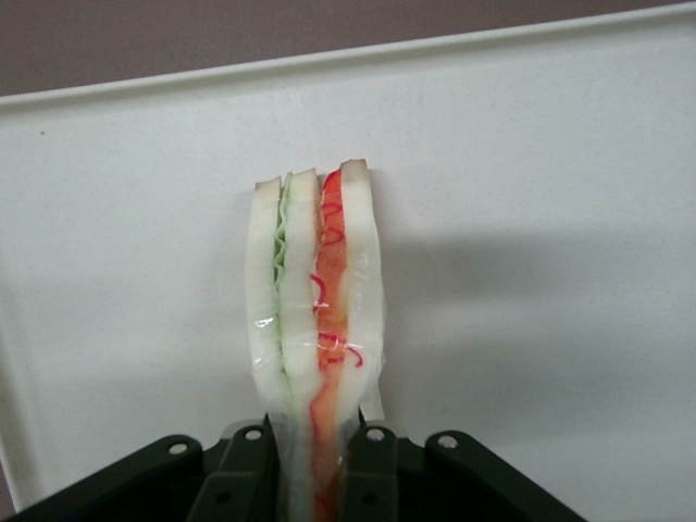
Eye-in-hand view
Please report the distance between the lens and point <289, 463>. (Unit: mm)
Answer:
119 millimeters
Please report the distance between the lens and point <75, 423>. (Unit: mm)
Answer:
224 millimeters
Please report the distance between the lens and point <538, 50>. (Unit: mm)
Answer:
182 millimeters
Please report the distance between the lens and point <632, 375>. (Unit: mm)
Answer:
207 millimeters
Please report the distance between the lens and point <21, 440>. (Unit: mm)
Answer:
228 millimeters
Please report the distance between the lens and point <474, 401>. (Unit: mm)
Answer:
212 millimeters
